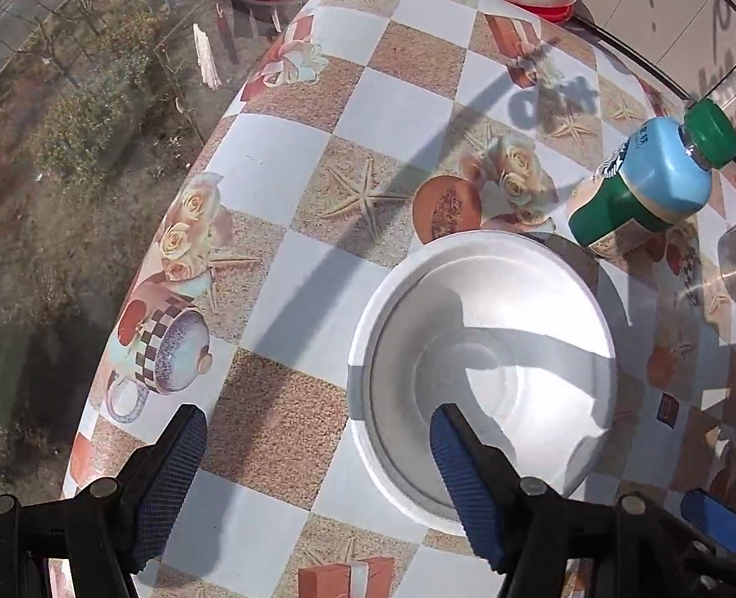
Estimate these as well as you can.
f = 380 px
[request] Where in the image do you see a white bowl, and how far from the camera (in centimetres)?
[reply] <488, 367>, 19 centimetres
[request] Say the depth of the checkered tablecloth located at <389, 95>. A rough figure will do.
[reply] 23 centimetres
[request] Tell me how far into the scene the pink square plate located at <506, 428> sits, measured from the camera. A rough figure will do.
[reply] not in frame
